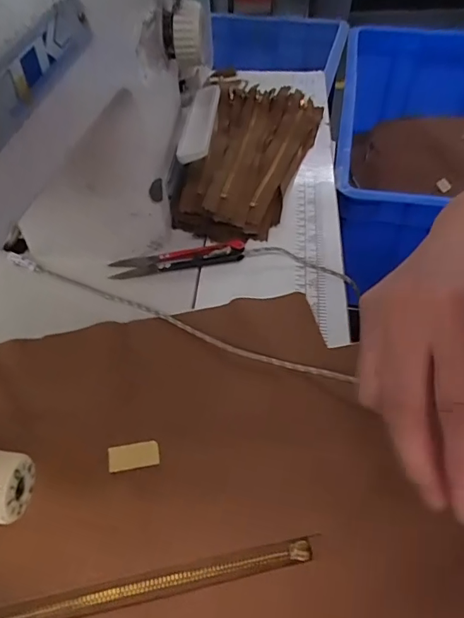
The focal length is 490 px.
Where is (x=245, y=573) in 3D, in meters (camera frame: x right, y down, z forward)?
(0.007, 0.127, 0.232)

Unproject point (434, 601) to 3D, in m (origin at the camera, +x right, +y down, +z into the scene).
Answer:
(0.084, 0.121, 0.199)

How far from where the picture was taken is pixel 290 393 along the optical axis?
11.85 inches

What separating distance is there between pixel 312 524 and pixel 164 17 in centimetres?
34.4

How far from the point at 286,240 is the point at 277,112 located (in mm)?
180

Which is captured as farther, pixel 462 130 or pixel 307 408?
pixel 462 130

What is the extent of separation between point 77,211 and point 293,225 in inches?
6.95

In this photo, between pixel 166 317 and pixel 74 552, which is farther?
pixel 166 317

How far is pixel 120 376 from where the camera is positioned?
311 millimetres

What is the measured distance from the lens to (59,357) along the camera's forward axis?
0.322 meters

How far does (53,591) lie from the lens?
23.0 centimetres

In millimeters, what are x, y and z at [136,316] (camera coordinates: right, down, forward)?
(-69, 5, 351)

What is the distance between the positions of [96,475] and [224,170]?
10.57 inches

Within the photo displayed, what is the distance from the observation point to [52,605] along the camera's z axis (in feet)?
0.747

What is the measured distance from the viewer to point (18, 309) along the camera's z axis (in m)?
0.357

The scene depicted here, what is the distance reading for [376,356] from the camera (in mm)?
226

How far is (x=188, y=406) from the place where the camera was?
0.297 m

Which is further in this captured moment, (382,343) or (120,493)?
(120,493)

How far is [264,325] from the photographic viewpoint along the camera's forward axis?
33.4 cm

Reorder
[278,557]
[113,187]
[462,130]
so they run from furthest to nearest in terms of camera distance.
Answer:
1. [462,130]
2. [113,187]
3. [278,557]

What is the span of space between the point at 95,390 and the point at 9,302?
11.2 cm

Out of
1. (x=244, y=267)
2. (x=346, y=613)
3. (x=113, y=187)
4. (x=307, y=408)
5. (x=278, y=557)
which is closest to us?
(x=346, y=613)

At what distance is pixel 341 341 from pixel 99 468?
0.173m
